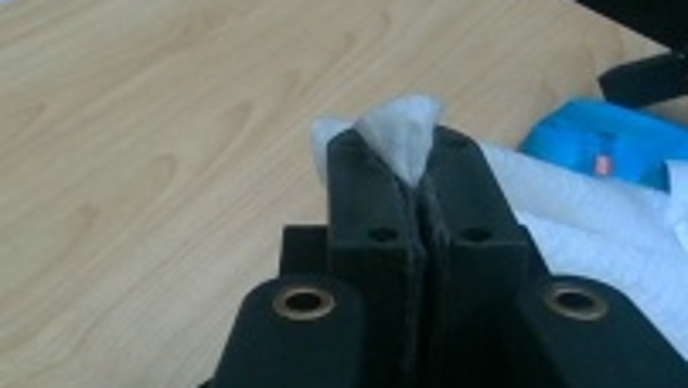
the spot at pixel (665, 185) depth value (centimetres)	24.2
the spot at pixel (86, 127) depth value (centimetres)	32.1
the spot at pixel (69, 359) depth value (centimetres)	24.9
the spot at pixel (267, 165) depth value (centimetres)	32.4
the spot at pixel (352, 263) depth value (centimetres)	8.1
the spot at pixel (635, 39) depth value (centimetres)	44.3
